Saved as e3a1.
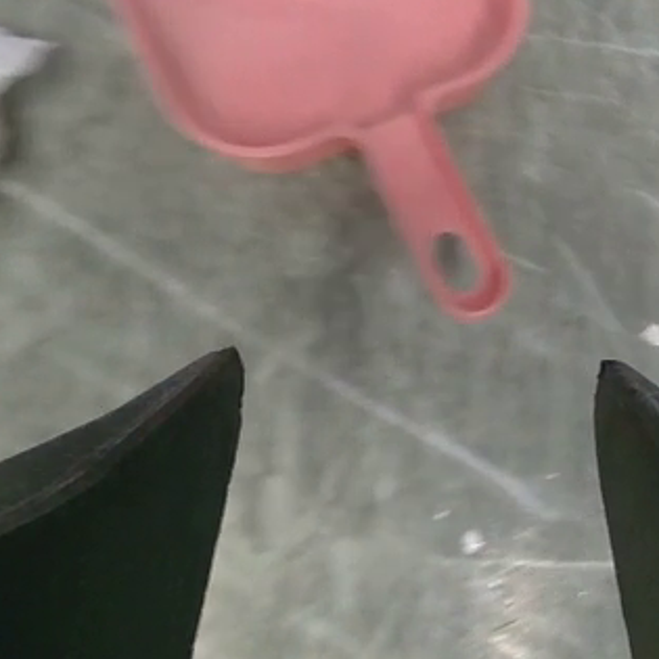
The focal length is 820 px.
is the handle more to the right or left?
Right
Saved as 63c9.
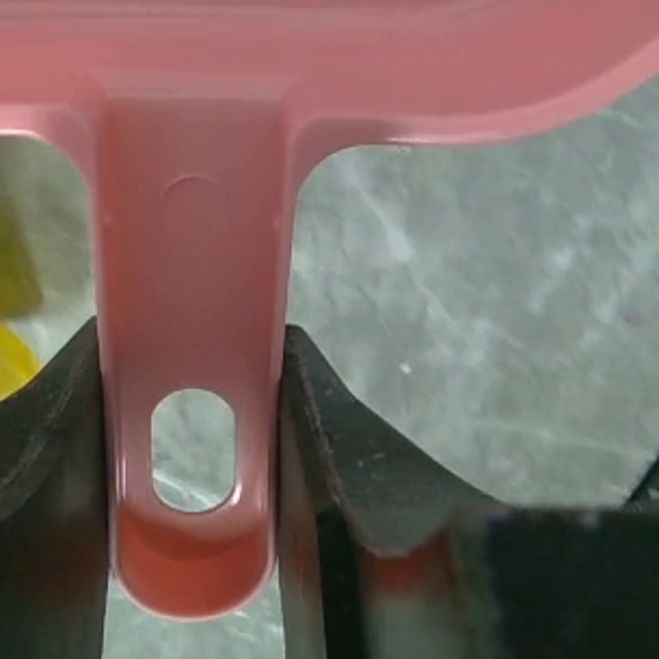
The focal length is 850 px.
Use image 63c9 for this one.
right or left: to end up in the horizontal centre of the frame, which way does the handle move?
Right
